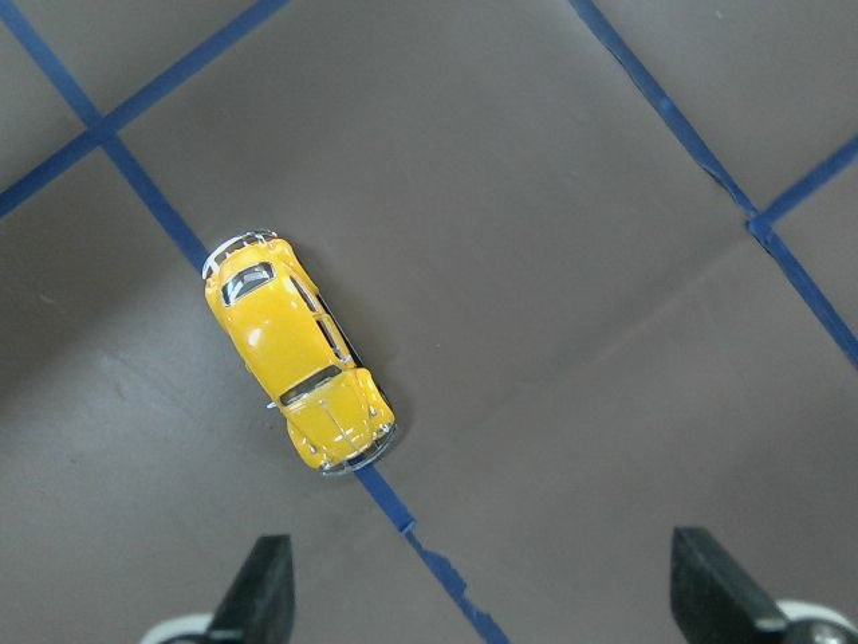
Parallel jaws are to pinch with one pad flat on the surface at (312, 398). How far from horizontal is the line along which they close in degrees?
71°
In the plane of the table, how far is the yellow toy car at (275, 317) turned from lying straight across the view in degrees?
58°
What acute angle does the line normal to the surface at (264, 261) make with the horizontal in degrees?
46°
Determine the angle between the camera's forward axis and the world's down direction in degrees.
2°
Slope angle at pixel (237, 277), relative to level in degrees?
34°
